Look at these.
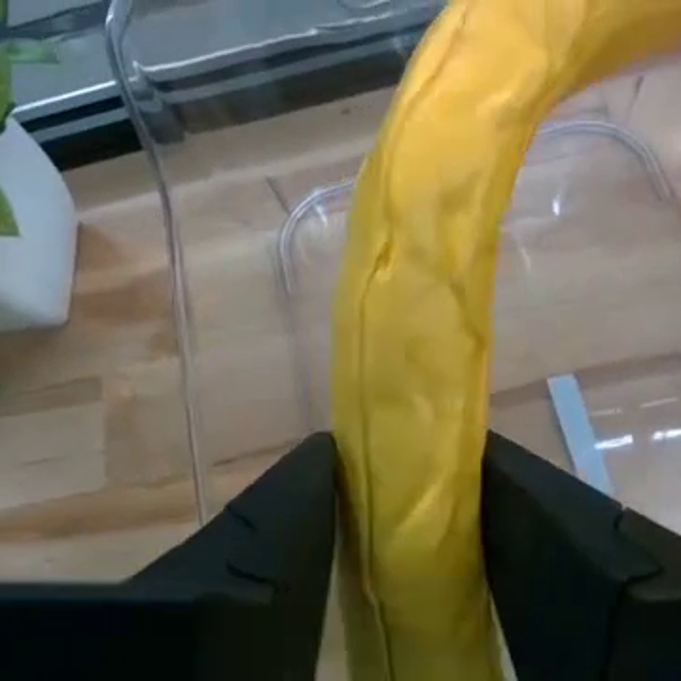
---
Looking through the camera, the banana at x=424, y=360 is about 9 centimetres away.
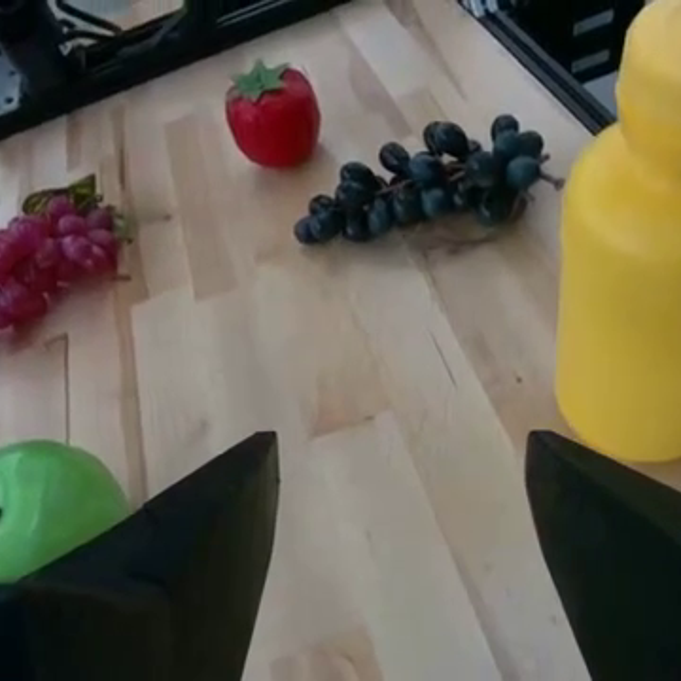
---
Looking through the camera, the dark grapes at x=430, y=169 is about 35 centimetres away.
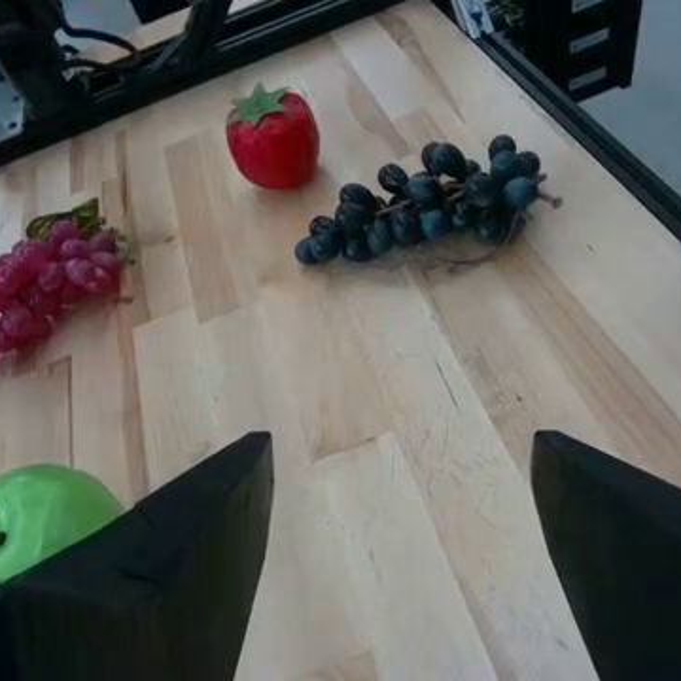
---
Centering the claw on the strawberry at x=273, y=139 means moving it 6 centimetres left and 5 centimetres up.
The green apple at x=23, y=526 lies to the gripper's left.
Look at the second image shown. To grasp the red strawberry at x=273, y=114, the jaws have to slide left.
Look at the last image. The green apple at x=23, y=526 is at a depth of 25 centimetres.
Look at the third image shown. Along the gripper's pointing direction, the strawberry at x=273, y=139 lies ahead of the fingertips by 33 centimetres.
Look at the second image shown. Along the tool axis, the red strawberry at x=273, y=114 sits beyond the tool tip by 33 centimetres.
